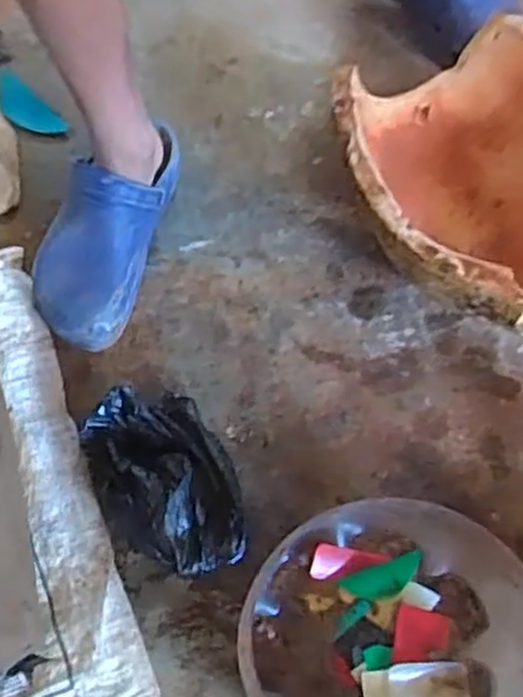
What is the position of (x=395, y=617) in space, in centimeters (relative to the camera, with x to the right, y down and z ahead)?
(12.5, 25.2, 67.2)

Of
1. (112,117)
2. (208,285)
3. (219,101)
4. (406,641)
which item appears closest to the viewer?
(406,641)

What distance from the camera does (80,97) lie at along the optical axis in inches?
27.92

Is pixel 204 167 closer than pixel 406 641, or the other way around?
pixel 406 641

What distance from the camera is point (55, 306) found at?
0.773 meters

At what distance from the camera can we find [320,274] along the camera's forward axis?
85.7 cm

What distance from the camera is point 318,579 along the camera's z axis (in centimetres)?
67.6

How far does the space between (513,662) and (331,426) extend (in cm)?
27.8

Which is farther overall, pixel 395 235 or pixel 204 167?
pixel 204 167

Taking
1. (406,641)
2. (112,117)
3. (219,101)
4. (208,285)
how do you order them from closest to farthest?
(406,641) → (112,117) → (208,285) → (219,101)

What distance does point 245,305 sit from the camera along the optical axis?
0.832 meters

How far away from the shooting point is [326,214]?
2.898ft

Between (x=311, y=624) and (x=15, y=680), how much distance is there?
0.284 m

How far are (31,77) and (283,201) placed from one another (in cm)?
33.8

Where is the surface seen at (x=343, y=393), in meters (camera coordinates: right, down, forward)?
(0.083, 0.052, 0.792)

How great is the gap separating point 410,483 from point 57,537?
352 millimetres

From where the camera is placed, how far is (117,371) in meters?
0.788

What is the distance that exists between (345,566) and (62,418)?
12.69 inches

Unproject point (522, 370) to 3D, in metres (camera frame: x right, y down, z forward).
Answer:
(0.270, 0.030, 0.824)

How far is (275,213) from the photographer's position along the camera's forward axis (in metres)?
0.896

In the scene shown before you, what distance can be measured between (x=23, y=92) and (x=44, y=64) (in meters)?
0.044

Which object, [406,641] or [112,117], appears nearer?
[406,641]

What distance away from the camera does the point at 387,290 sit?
2.840 ft
